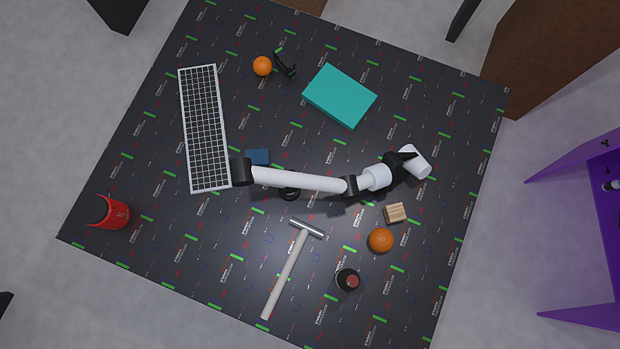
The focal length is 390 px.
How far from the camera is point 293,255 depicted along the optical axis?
115.6 cm

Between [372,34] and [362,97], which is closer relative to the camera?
[362,97]

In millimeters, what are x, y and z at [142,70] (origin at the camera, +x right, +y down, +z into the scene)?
(-972, -599, 2256)

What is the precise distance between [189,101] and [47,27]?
1.689m

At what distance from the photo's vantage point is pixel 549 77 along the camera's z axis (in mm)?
1758

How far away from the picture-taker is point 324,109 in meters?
1.264

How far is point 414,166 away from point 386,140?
0.175 meters

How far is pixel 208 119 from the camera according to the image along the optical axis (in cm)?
126.7

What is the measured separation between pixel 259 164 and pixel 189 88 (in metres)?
0.358

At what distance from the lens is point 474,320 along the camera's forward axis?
6.383ft

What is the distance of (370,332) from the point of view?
1.131 metres

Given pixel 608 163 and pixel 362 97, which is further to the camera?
pixel 608 163

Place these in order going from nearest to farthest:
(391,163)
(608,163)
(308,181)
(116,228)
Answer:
(308,181) < (391,163) < (116,228) < (608,163)

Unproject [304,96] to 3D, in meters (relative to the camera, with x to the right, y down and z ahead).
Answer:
(-0.017, -0.255, 1.275)

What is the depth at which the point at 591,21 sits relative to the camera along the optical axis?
1402 mm

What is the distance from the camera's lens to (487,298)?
197.1 cm

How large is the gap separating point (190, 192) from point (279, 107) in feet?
1.294

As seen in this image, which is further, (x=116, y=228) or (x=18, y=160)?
(x=18, y=160)

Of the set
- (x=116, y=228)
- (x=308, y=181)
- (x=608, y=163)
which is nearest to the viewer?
(x=308, y=181)

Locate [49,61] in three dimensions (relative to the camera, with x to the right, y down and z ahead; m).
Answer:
(-1.517, -0.659, 2.267)

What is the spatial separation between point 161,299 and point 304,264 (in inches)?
44.55

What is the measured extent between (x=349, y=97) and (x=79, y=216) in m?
0.867

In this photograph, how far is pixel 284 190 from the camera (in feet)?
3.512
